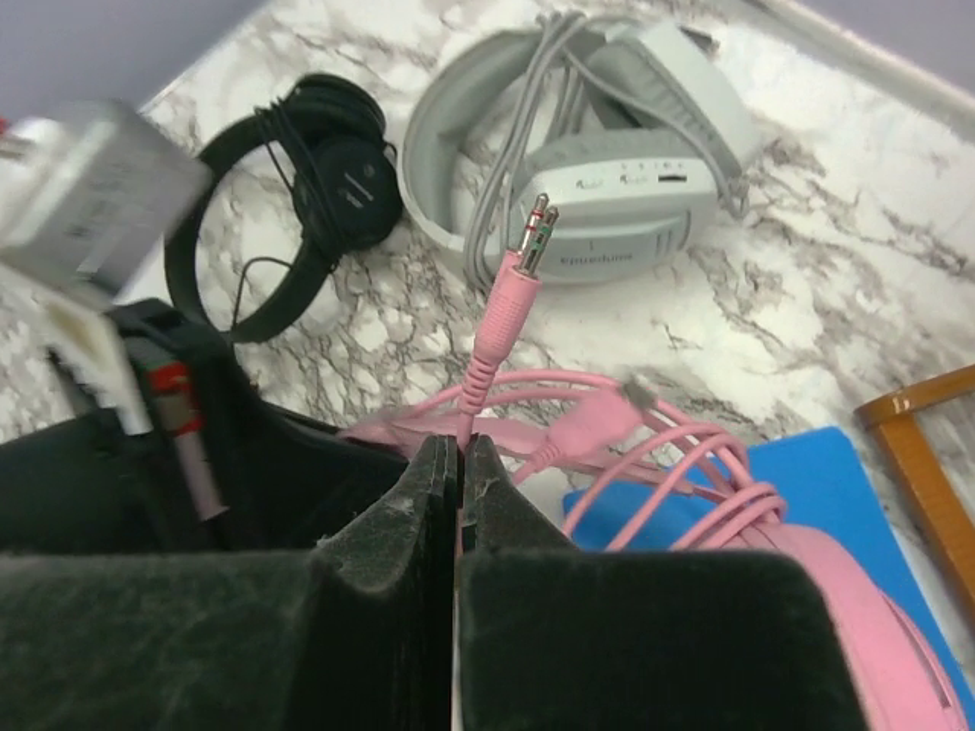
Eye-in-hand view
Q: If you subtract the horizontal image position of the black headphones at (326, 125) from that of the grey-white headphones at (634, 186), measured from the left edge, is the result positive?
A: yes
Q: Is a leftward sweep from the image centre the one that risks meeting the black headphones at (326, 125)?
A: yes
